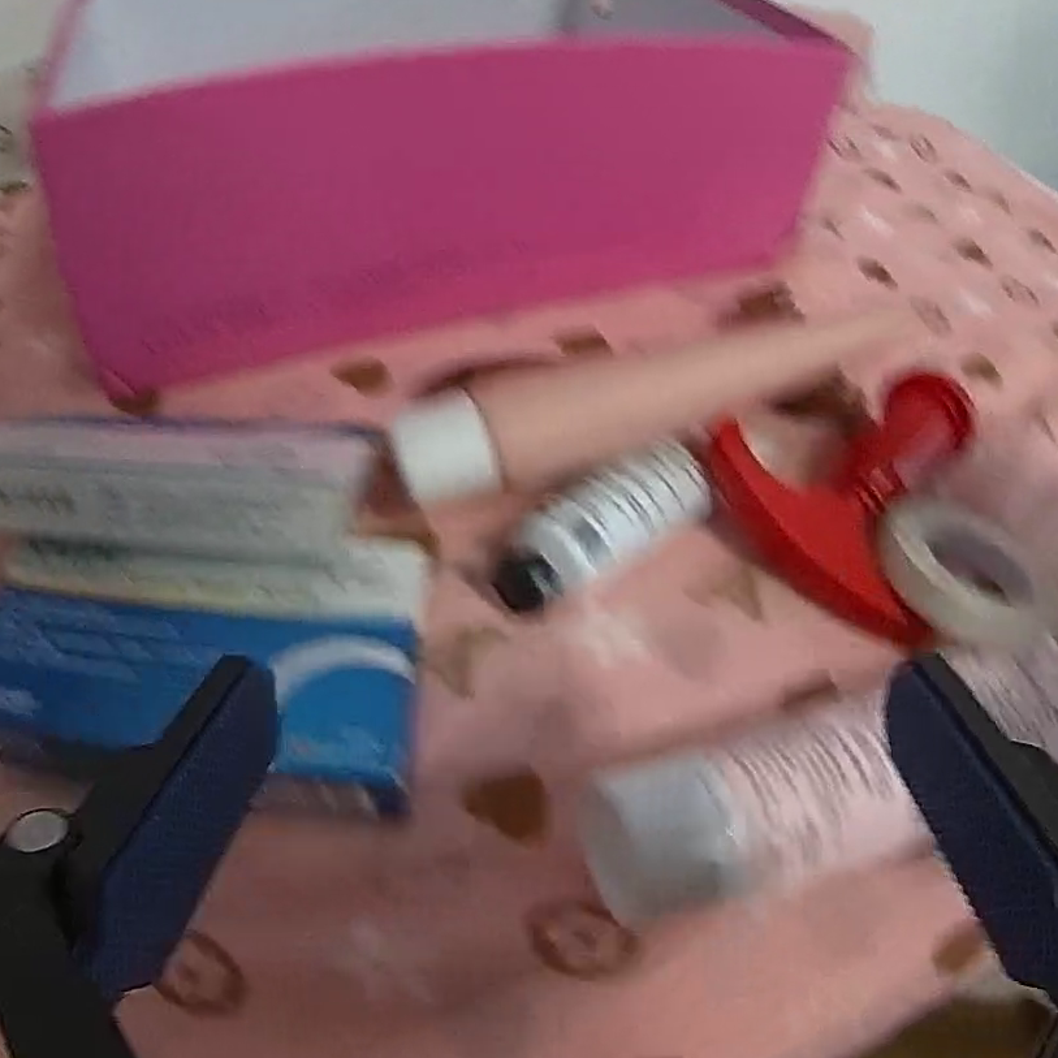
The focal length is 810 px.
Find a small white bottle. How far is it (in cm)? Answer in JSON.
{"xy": [607, 527], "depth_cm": 19.1}
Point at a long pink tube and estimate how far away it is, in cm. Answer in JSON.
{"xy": [646, 397], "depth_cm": 20.5}
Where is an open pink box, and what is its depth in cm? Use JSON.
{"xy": [437, 176], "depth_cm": 23.0}
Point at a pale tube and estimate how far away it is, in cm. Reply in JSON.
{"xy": [750, 813], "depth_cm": 12.6}
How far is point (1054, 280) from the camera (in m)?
0.35
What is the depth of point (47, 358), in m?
0.24
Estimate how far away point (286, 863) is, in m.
0.14
